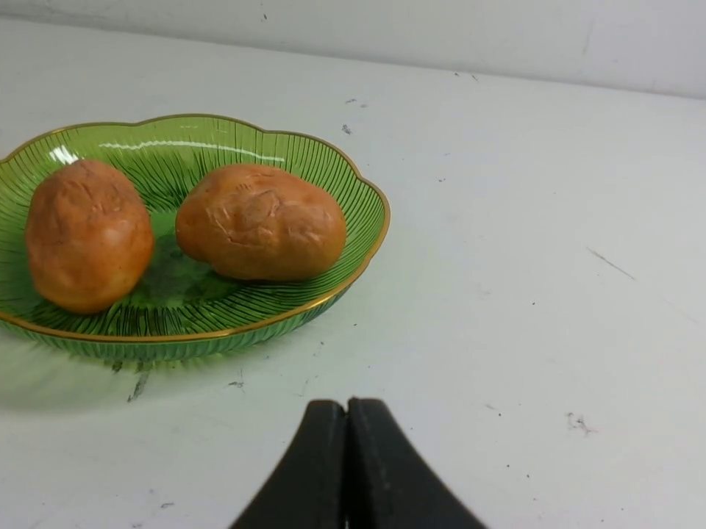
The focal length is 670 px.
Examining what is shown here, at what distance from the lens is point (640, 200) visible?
498 mm

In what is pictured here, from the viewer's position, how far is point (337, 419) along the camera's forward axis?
0.104m

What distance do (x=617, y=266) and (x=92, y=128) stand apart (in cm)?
34.7

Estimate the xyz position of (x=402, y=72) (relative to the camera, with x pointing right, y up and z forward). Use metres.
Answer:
(0.051, 0.201, 0.703)

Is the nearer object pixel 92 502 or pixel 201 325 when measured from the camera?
pixel 92 502

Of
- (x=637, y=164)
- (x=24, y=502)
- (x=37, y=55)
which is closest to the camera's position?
(x=24, y=502)

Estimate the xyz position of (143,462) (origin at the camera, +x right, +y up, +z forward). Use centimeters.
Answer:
(-8.6, -8.1, 26.9)

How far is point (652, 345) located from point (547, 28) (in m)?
0.429

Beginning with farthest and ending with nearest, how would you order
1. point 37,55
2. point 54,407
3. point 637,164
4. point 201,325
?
point 37,55
point 637,164
point 201,325
point 54,407

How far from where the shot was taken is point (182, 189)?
446 mm

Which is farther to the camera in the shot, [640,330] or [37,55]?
[37,55]

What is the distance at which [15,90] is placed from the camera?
581 mm

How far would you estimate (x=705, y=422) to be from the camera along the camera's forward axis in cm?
31.8

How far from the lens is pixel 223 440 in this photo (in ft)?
0.926

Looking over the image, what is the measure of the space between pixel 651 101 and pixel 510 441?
49.1 centimetres

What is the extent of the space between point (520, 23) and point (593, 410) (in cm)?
48.6

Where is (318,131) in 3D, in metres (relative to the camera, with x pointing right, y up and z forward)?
(-0.030, 0.113, 0.564)

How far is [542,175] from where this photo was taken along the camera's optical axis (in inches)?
20.58

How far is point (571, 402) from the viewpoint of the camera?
321 mm

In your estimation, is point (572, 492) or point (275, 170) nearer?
point (572, 492)

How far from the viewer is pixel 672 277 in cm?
41.6

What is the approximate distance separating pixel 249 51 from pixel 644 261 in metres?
0.478

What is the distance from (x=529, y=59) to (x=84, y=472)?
607 mm
